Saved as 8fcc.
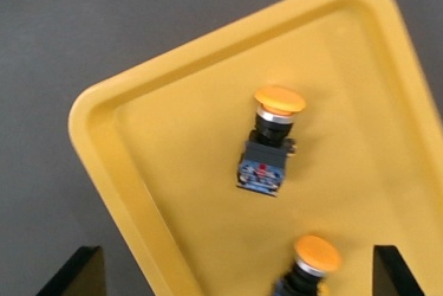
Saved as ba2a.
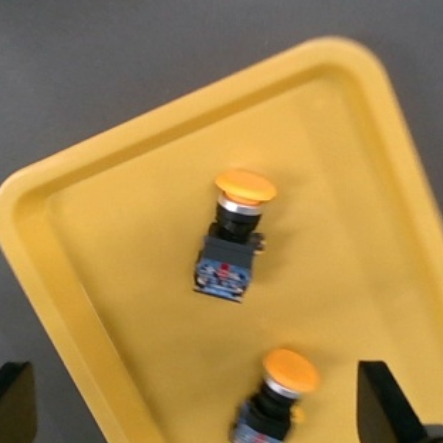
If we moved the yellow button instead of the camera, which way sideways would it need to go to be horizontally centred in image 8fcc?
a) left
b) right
a
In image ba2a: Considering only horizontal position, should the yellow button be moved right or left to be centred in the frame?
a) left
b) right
a
